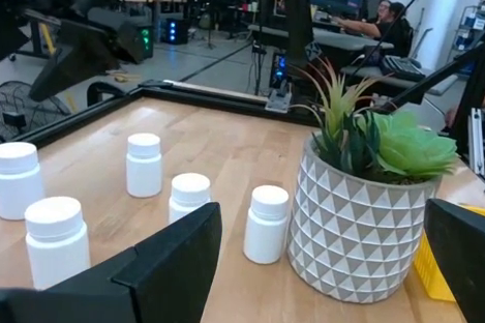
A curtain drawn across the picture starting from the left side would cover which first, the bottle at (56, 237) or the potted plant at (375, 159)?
the bottle
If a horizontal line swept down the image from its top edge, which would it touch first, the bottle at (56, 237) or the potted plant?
the potted plant
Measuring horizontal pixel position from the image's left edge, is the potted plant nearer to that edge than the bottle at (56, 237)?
no
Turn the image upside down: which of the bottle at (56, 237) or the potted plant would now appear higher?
the bottle
